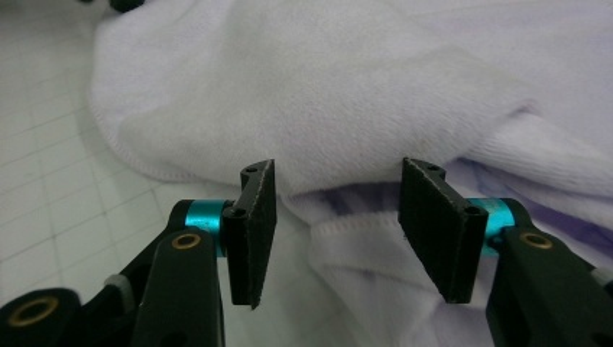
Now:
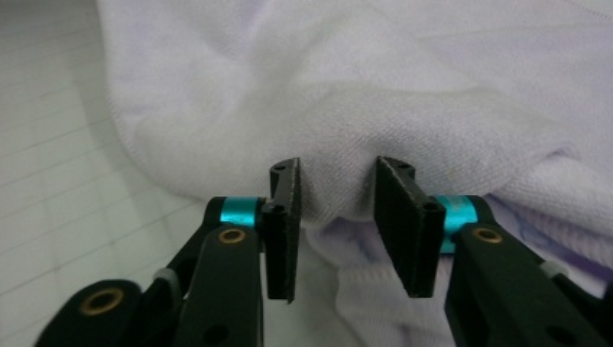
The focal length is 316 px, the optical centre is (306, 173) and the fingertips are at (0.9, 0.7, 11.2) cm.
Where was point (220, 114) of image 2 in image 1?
[196, 106]
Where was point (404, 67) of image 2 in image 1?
[374, 28]
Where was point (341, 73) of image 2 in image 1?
[315, 48]
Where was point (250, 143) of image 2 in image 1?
[224, 128]
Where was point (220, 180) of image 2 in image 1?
[199, 160]
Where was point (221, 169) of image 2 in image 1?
[199, 151]
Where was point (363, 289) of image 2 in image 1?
[330, 241]
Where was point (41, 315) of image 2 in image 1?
[38, 279]
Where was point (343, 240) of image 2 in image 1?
[316, 200]
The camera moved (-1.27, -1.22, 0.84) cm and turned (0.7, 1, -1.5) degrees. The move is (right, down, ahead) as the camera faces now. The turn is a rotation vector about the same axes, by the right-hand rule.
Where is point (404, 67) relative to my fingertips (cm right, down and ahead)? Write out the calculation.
In image 1: (374, 28)
Lens distortion: small
With the camera's turn undone = (374, 28) rotated by (-0.7, -1, 1.5) degrees = (372, 35)
Shift in x = 372 − 404 = -32 px
Pixels from centre = 372 − 306 = 66 px
Depth = (focal length × move right − pixels from centre × move ahead) / shift = (316 × (-1.27) − 66 × 0.84) / (-32) = (-401.32 − 55.44) / (-32) = -456.76 / (-32) = 14.3 cm
Right of the camera = (x − centre x) × depth / focal length = (404 − 306) × 14.3 / 316 = 4.4 cm
Down from the camera = (y − centre y) × depth / focal length = (67 − 173) × 14.3 / 316 = -4.8 cm
From the fingertips = (right, down, depth) − fingertips = (4.4, -4.8, 14.3) − (0.9, 0.7, 11.2) = (3.5, -5.5, 3.1) cm
Between the fingers? no
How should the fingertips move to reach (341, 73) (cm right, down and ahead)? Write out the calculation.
In image 1: (315, 48)
Lens distortion: small
With the camera's turn undone = (315, 48) rotated by (-0.7, -1, 1.5) degrees = (313, 53)
Shift in x = 313 − 341 = -28 px
Pixels from centre = 313 − 306 = 7 px
Depth = (focal length × move right − pixels from centre × move ahead) / shift = (316 × (-1.27) − 7 × 0.84) / (-28) = (-401.32 − 5.88) / (-28) = -407.2 / (-28) = 14.5 cm
Right of the camera = (x − centre x) × depth / focal length = (341 − 306) × 14.5 / 316 = 1.6 cm
Down from the camera = (y − centre y) × depth / focal length = (73 − 173) × 14.5 / 316 = -4.6 cm
From the fingertips = (right, down, depth) − fingertips = (1.6, -4.6, 14.5) − (0.9, 0.7, 11.2) = (0.7, -5.3, 3.3) cm
Between the fingers? no
